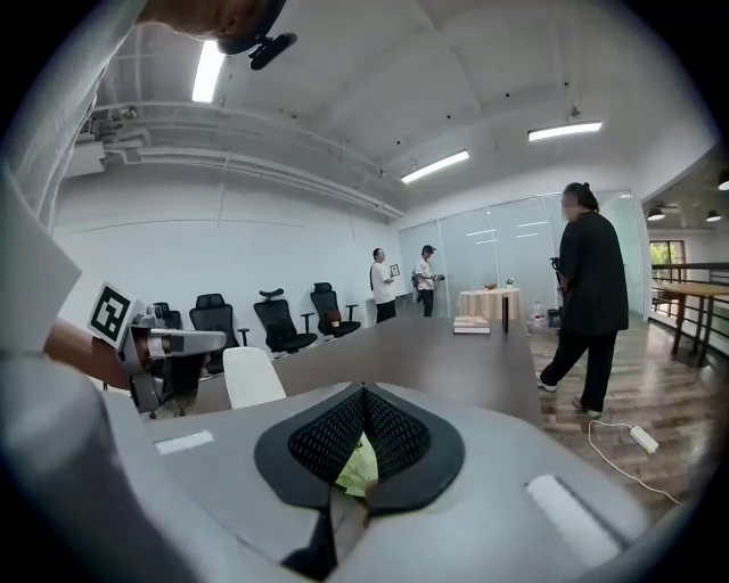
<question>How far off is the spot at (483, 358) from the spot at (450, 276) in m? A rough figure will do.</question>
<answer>3.4</answer>
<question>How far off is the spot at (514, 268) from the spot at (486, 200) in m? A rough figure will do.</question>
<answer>1.4</answer>
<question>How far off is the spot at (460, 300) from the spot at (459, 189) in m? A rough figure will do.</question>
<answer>2.4</answer>
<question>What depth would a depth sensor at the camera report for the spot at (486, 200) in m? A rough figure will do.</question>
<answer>2.7</answer>
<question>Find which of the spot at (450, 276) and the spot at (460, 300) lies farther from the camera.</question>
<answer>spot at (450, 276)</answer>
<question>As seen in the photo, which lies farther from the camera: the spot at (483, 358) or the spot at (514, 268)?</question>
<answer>spot at (514, 268)</answer>
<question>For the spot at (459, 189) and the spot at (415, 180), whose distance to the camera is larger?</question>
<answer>spot at (415, 180)</answer>
